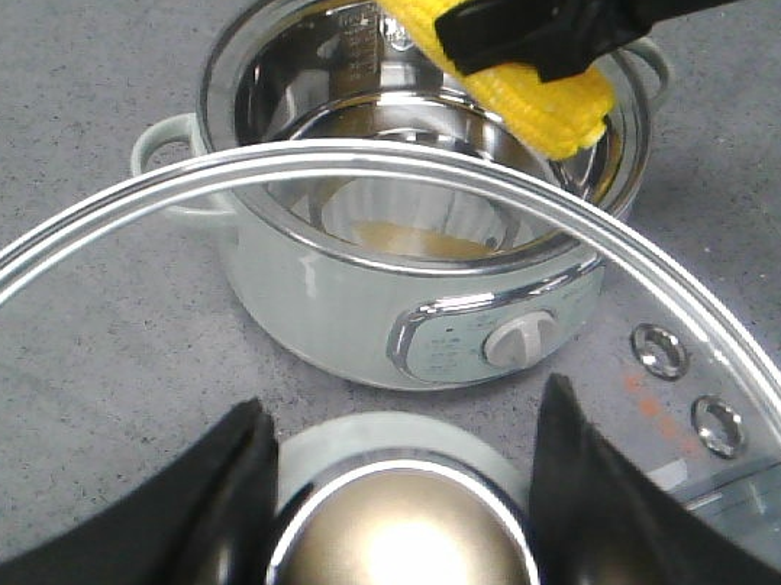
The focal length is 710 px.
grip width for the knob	0.039 m
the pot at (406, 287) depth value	0.322 m
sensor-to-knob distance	0.347 m
